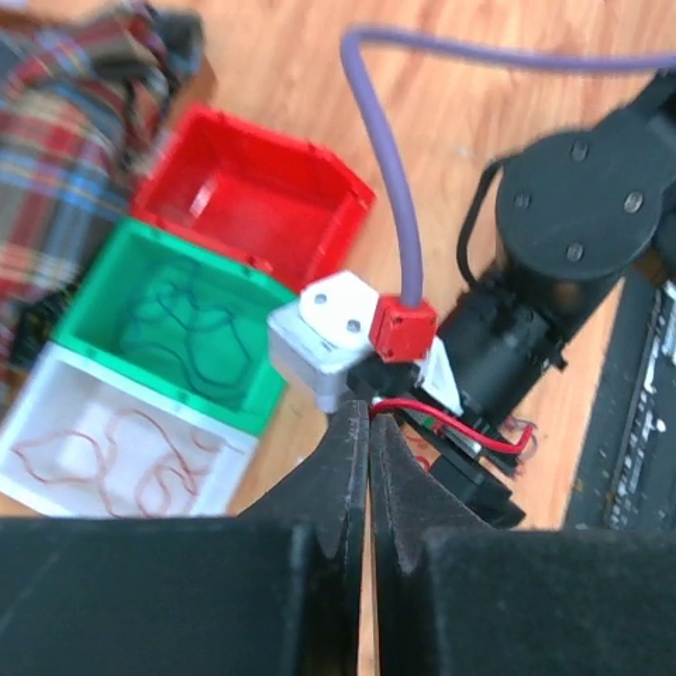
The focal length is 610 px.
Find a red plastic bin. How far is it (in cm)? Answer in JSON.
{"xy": [247, 190], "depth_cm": 59.9}
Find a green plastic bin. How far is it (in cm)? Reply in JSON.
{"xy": [172, 306], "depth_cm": 57.6}
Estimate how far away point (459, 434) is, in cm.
25.9
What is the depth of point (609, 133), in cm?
22.0
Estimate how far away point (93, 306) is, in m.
0.51
